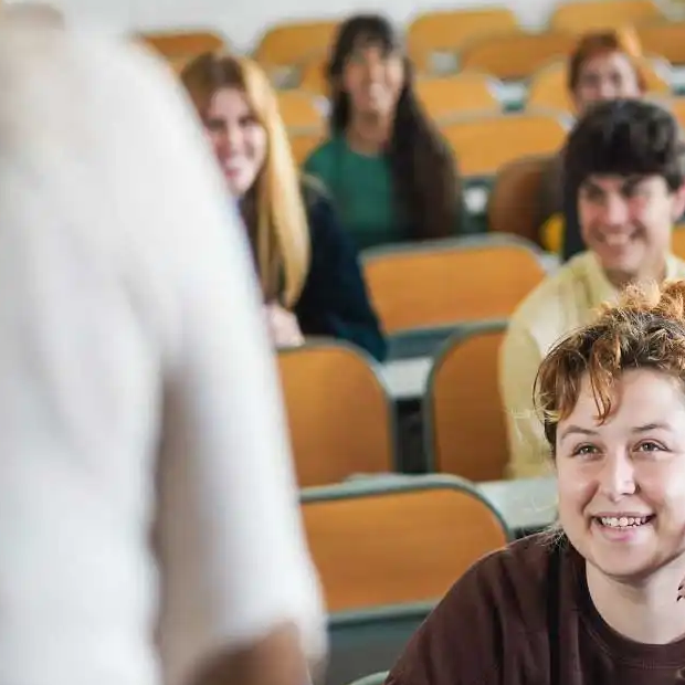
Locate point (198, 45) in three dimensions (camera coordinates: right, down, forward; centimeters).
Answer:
(-61, -126, 815)

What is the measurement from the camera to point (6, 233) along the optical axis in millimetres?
793

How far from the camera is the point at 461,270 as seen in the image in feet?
15.0

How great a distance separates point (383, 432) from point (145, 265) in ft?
9.78

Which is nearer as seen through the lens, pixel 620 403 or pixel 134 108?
pixel 134 108

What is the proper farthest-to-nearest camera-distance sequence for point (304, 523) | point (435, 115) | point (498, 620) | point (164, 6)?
point (164, 6) → point (435, 115) → point (304, 523) → point (498, 620)

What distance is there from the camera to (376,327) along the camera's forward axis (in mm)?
4355

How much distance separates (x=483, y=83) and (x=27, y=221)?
6025mm

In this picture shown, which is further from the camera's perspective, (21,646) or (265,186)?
(265,186)

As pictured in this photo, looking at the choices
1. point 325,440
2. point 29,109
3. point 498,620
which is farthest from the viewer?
point 325,440

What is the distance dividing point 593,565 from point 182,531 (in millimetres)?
1178

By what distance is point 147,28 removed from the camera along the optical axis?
28.5 feet

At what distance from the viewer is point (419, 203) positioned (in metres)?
5.19

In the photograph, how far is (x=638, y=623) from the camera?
2014 millimetres

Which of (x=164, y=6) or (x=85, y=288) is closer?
(x=85, y=288)

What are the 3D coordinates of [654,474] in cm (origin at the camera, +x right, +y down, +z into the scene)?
(32, 14, 202)

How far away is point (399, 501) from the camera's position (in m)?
2.95

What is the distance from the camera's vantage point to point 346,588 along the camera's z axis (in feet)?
9.82

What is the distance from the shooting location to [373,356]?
4.32m

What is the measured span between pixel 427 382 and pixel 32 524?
118 inches

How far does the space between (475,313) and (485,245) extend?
0.16m

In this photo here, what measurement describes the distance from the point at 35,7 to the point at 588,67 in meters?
4.59

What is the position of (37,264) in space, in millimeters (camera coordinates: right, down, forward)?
(-126, -32, 796)
